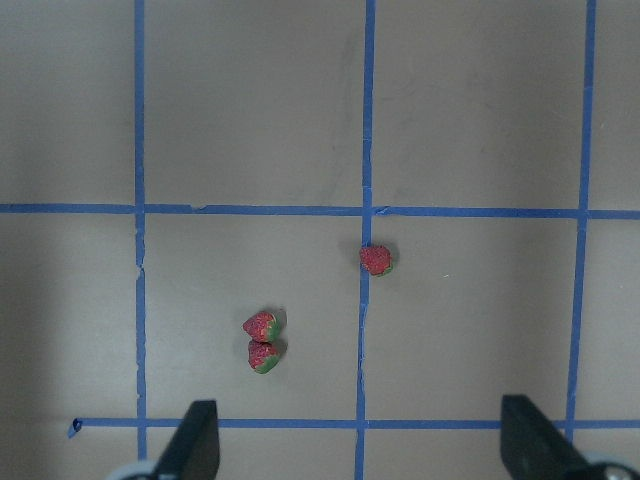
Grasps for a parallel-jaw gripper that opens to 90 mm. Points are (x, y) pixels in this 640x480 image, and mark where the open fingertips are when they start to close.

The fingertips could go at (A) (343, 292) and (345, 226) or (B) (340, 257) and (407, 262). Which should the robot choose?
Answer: B

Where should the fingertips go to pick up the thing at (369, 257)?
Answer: [[360, 276], [390, 239]]

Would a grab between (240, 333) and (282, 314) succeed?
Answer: Yes

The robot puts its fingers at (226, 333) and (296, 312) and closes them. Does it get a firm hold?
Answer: Yes

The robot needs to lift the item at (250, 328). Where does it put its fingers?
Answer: [[237, 315], [287, 336]]

